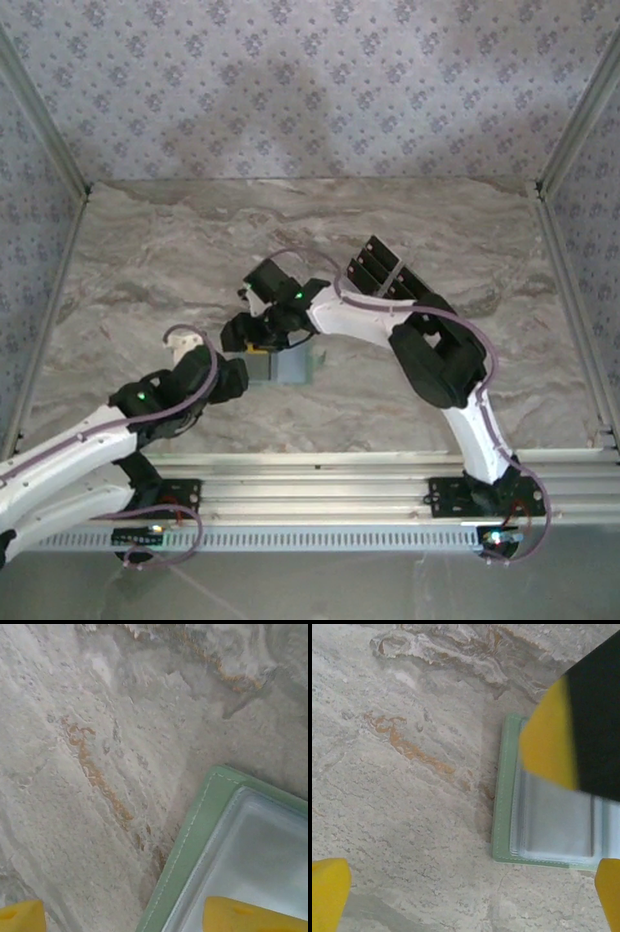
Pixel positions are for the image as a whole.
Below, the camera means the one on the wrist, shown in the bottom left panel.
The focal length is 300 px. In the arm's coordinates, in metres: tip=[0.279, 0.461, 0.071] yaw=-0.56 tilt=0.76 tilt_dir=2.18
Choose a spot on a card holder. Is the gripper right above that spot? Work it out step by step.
Card holder: pixel (181, 860)
Spot straight below the gripper: (189, 870)
Error right in the picture ≈ -0.004 m
Error up in the picture ≈ 0.003 m
Picture right, in the arm's axes = (cos(yaw), sin(yaw)) = (cos(-0.56), sin(-0.56)) = (0.847, -0.531)
Picture up, in the arm's axes = (-sin(yaw), cos(yaw)) = (0.531, 0.847)
Move = error right · picture right + error up · picture up = -0.004 · (0.847, -0.531) + 0.003 · (0.531, 0.847) = (-0.002, 0.005) m
New position = tip + move = (0.279, 0.461) + (-0.002, 0.005) = (0.277, 0.466) m
Length of the move = √((-0.002)² + 0.005²) = 0.005 m
Lined up (within 0.02 m)? 0.005 < 0.02, so yes
